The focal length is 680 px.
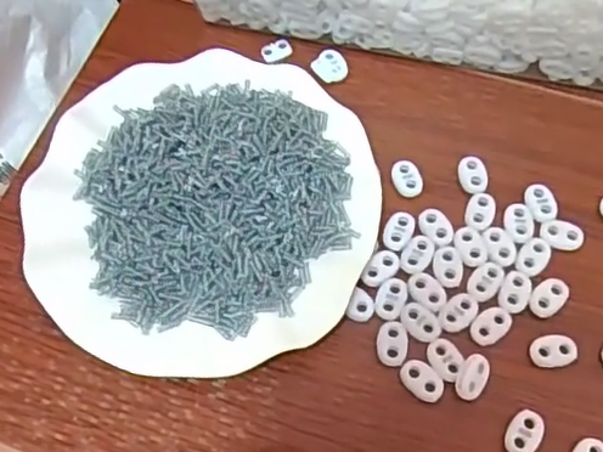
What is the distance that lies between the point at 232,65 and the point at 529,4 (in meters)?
0.170

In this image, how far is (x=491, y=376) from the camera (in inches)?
13.10

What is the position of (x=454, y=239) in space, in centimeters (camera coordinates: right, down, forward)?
(8.2, 0.8, 36.3)

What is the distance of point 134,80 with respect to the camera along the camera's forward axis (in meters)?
0.399

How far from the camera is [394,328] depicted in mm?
345

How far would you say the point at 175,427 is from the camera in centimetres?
33.9

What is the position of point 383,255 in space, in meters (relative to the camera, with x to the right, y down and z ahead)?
(0.044, 0.016, 0.362)

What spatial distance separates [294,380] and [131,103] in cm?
18.5

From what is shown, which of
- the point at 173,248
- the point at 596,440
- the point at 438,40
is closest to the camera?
the point at 596,440

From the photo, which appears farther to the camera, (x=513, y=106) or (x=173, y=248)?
(x=513, y=106)

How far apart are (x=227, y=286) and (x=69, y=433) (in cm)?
10.7

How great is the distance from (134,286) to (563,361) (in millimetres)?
219

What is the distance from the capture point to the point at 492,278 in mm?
352

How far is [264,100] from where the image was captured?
15.25 inches

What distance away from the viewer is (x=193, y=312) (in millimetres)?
348

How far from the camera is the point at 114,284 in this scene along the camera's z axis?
0.351 m

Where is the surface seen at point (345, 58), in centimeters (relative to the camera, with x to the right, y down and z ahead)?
(2.8, -10.4, 42.0)

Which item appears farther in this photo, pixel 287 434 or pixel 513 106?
pixel 513 106

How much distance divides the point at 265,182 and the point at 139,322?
0.097 meters

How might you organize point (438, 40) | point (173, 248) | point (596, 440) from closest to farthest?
point (596, 440) → point (173, 248) → point (438, 40)

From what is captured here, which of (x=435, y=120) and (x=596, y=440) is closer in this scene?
(x=596, y=440)

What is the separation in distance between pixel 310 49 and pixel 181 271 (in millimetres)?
168

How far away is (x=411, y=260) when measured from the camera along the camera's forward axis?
36.0cm
